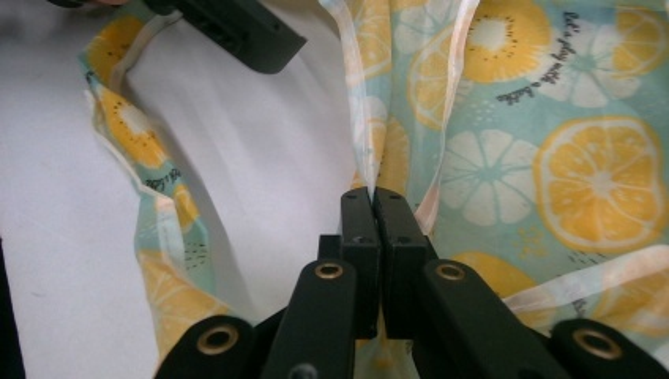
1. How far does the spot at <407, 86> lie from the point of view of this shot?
5.7 inches
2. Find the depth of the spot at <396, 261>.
2.9 inches
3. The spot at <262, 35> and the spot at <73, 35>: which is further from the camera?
the spot at <73, 35>
